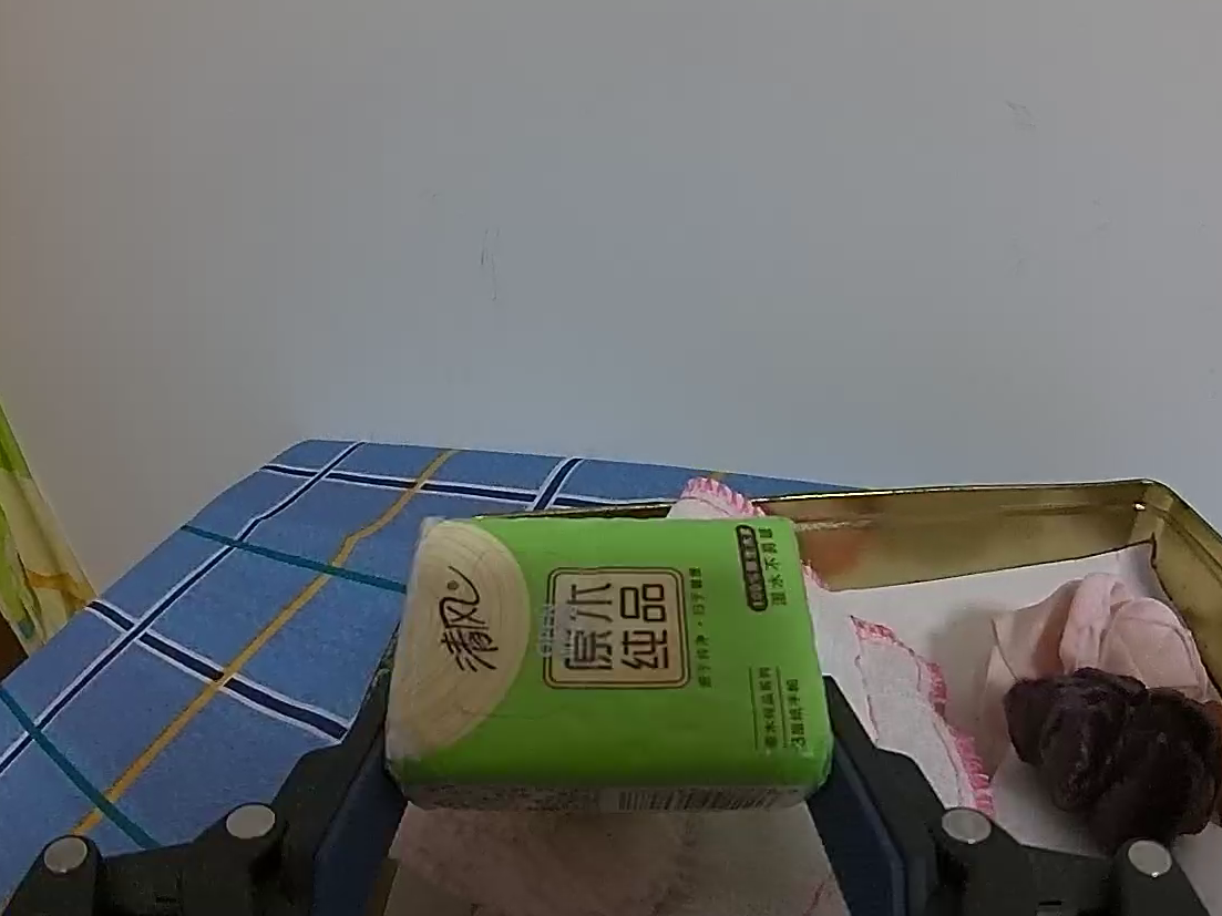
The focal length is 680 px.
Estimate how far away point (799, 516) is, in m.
0.23
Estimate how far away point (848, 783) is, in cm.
8.0
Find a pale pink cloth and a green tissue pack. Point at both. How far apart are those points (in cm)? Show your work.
Pale pink cloth: pixel (1091, 624), depth ≈ 14.4 cm
Green tissue pack: pixel (574, 664), depth ≈ 9.5 cm
Difference across the image ≈ 13.5 cm
Depth difference = 14.4 − 9.5 = 4.9 cm
Distance = √(difference across the image² + depth difference²) = √(13.5² + 4.9²) = 14.4 cm
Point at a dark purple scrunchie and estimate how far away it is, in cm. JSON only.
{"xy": [1122, 753], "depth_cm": 10.2}
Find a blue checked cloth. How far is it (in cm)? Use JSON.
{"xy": [174, 703], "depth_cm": 22.9}
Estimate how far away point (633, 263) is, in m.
0.29
